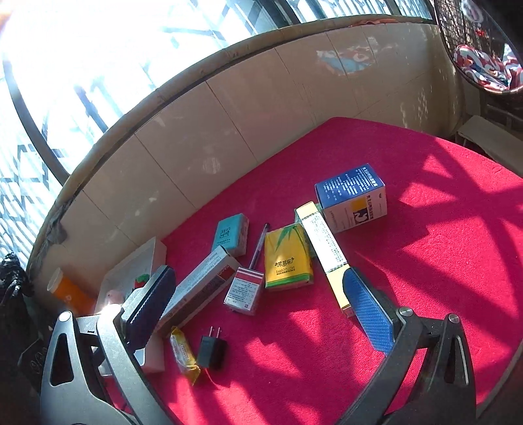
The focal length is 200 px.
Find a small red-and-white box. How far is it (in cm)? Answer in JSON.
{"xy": [244, 287], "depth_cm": 21.9}
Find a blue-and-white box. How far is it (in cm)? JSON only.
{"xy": [353, 196], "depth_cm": 20.7}
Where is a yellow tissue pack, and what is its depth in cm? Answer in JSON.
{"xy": [288, 258], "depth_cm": 22.0}
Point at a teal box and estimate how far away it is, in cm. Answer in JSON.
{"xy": [230, 234], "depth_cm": 31.1}
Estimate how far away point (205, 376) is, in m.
0.184
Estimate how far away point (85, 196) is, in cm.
36.0
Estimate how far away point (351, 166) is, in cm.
31.4
